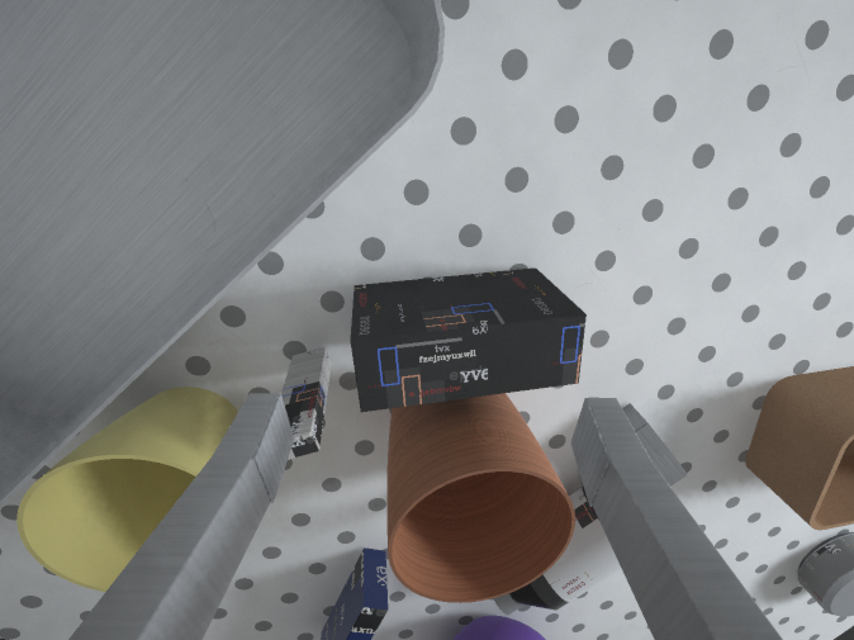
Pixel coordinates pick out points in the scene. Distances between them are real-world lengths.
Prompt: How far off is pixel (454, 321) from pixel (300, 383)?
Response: 9.3 centimeters

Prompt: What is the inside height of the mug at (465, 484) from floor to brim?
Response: 9.3 centimeters

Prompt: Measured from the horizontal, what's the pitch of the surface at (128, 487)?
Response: 76 degrees

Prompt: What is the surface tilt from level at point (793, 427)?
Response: 90 degrees

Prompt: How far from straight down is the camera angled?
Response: 28 degrees

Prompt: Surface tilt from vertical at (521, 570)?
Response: 1 degree

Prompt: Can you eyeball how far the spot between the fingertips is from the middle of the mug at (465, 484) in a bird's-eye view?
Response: 10.2 centimeters

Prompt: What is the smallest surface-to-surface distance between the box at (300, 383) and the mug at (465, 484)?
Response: 4.2 centimeters

